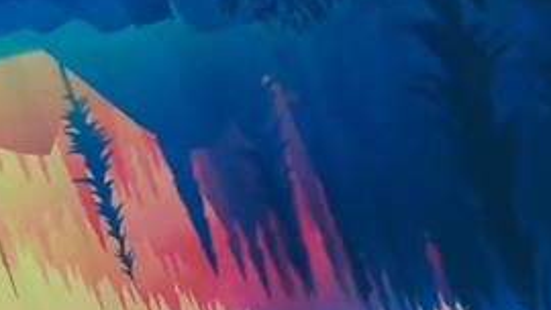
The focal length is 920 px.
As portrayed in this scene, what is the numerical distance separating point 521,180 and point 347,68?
0.105 metres

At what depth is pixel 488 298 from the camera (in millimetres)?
481

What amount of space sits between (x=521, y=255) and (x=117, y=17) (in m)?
0.237

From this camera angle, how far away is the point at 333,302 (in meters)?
0.467

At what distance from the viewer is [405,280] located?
47.5cm

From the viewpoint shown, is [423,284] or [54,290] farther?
[423,284]

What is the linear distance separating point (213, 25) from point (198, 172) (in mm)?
74

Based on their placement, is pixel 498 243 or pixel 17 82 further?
pixel 498 243

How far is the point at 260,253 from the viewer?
0.466m

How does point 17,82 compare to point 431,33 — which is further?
point 431,33

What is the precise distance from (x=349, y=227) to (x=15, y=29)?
7.67 inches

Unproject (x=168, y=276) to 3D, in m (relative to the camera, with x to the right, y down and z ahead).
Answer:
(-0.053, 0.060, 0.456)

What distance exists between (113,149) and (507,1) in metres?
0.212

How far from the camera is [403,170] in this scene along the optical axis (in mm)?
479

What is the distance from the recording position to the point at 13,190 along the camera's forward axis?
0.448 meters

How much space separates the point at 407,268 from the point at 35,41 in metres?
0.219

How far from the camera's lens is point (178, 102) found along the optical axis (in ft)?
1.521

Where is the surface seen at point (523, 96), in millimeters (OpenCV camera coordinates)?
(124, -28, 492)

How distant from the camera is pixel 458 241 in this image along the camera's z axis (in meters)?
0.481

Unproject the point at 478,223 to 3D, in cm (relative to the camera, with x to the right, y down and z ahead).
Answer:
(10.2, 3.5, 48.4)

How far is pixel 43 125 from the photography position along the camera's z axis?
1.485 ft
